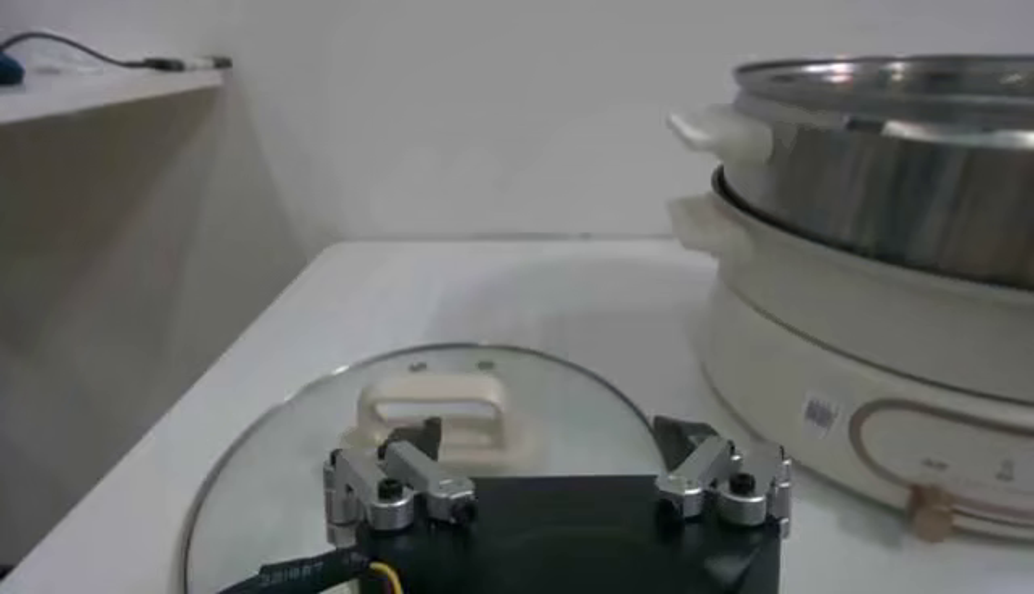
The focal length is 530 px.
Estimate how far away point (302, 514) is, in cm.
30.6
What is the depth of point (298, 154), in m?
0.645
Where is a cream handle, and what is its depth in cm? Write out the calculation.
Location: (708, 231)
Edge pixels: (687, 247), (725, 215)
Apparent size = sqrt((725 - 687)^2 + (247 - 215)^2) = 50 px
Physical size: about 3.2 cm
Distance from the camera = focal length * physical size / apparent size = 530 * 3.2 / 50 = 33.9 cm
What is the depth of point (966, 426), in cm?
25.2
